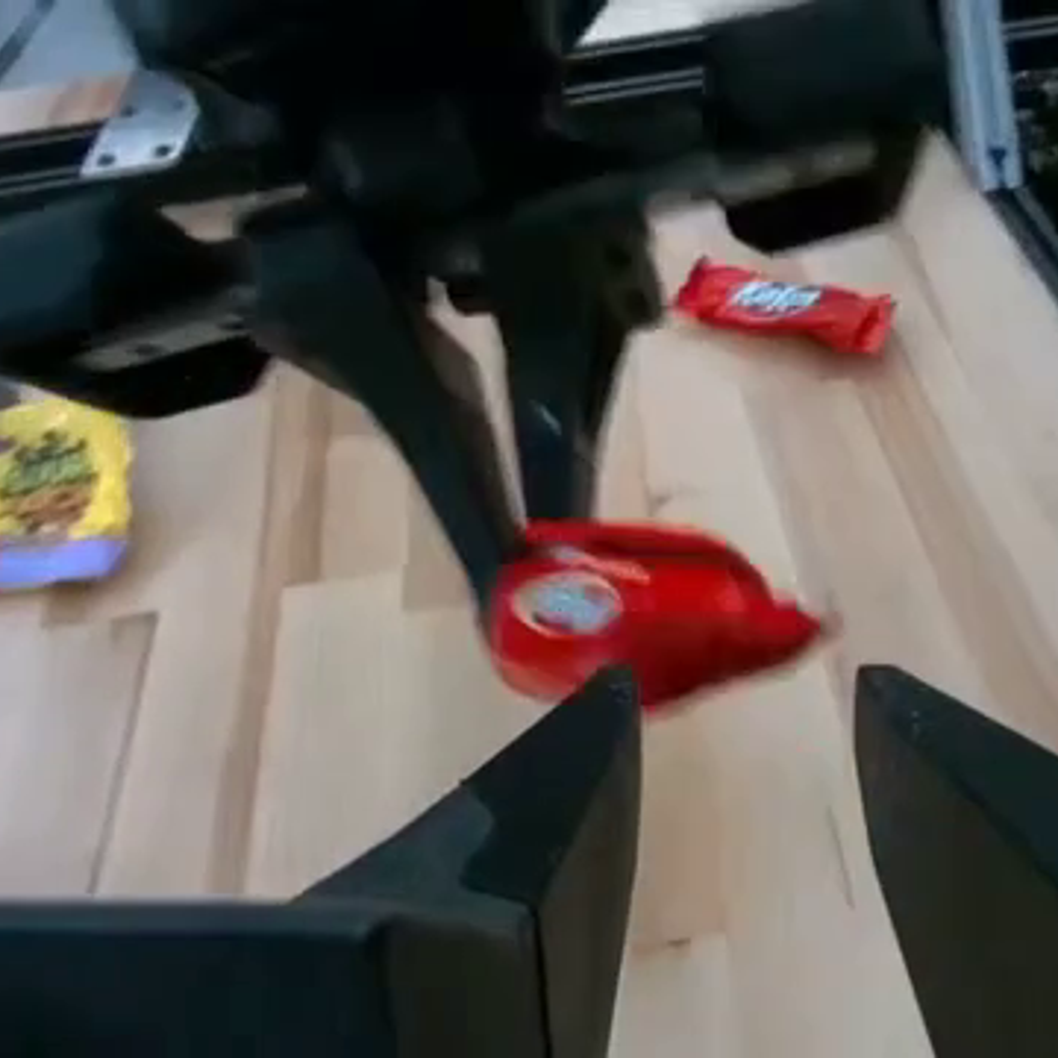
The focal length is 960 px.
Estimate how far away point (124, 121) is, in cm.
52.2
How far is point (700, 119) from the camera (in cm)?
17.4
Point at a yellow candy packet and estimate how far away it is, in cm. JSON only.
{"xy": [45, 451], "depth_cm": 35.9}
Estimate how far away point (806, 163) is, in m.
0.180
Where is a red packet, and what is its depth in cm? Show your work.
Pixel: (730, 295)
Edges: (682, 287), (889, 329)
Span in pixels = sqrt((889 - 682)**2 + (329 - 287)**2) = 211 px
Actual span ~ 8.8 cm
Distance from the camera = focal length * actual span / span in pixels = 960 * 8.8 / 211 = 40.0 cm
